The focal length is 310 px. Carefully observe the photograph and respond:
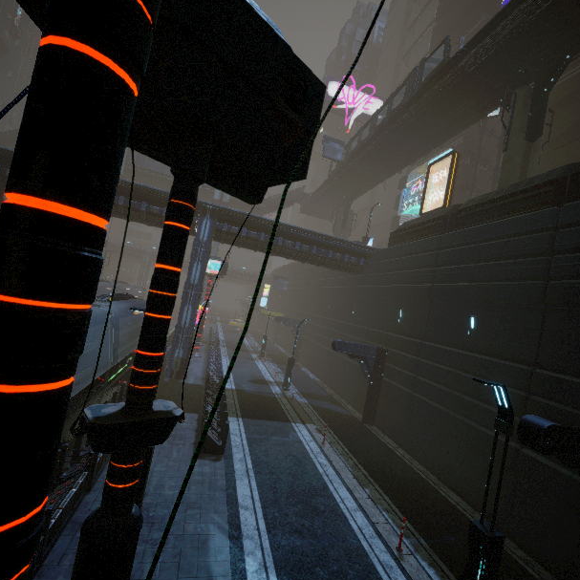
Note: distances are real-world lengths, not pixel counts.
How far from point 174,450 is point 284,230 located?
15.4 metres

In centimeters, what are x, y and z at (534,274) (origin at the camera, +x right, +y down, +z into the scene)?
(919, -58, 1131)

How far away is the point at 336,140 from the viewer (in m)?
36.7

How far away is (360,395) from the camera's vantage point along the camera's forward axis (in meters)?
21.8

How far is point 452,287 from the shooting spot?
15.2m

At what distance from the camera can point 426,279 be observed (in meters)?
17.2

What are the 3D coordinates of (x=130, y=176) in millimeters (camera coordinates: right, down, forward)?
(-22962, -16386, 44837)

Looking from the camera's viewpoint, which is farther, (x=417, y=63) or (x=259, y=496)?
(x=417, y=63)

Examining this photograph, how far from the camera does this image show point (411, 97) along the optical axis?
23722 millimetres

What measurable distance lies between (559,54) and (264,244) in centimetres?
1967

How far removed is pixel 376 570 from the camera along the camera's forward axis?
791 cm

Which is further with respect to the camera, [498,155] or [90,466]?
[498,155]

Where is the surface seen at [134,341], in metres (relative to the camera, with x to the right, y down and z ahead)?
(-9.45, 3.13, 18.73)

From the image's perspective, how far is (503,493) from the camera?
1092 cm

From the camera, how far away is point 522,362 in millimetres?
11467

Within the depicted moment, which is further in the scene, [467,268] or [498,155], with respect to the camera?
[498,155]

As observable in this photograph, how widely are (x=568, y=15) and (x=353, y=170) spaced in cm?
2154

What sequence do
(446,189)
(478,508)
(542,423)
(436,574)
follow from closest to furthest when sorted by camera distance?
1. (542,423)
2. (436,574)
3. (478,508)
4. (446,189)

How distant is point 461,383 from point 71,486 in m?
14.3

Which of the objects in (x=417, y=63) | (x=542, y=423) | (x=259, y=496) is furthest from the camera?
(x=417, y=63)

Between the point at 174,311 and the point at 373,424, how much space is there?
231ft

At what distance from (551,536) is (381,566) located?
580cm

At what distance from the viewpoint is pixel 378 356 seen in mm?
19192
